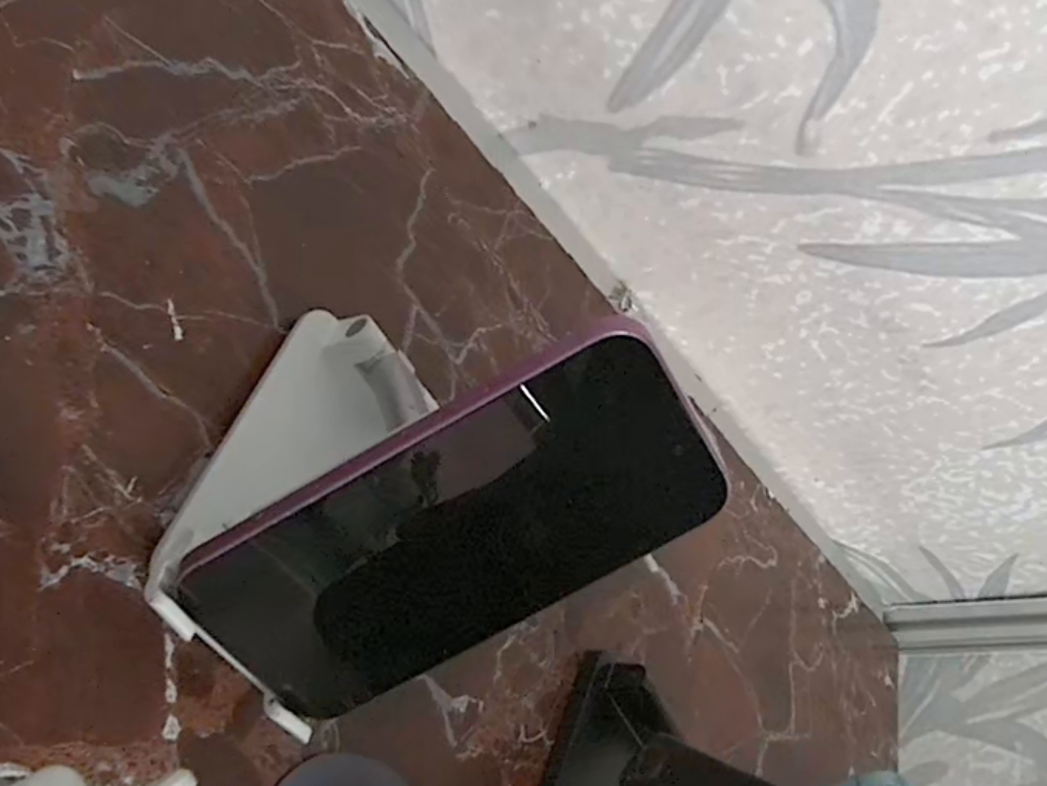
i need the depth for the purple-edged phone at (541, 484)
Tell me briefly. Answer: 28 cm or so.
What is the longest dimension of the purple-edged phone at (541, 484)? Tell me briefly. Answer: About 14 cm.
